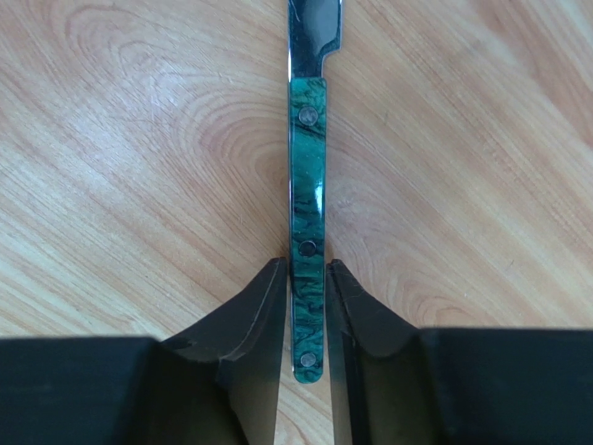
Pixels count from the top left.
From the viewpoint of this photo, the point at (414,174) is 14.9cm away.
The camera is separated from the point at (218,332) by 8.0cm.
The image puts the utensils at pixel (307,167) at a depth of 13.5cm.
